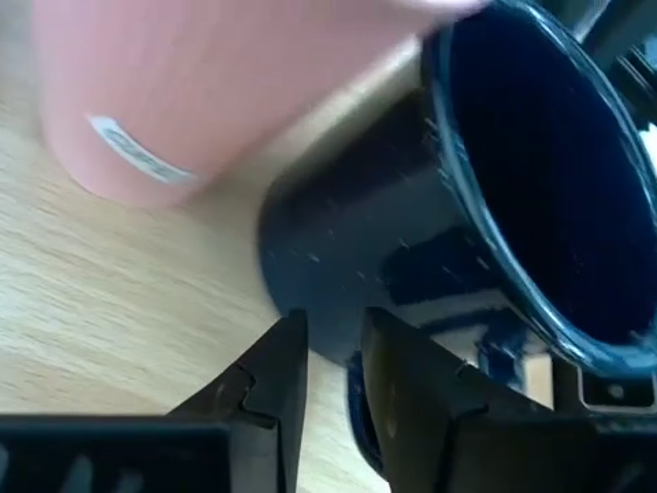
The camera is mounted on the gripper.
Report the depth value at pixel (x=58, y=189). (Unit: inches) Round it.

Roughly 5 in.

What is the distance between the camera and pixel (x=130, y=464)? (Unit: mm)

Roughly 34 mm.

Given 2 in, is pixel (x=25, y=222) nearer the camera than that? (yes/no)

No.

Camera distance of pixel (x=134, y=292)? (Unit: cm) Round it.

Roughly 13 cm.

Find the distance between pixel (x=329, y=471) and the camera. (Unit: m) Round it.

Roughly 0.15 m.

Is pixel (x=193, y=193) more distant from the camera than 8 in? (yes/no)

No.

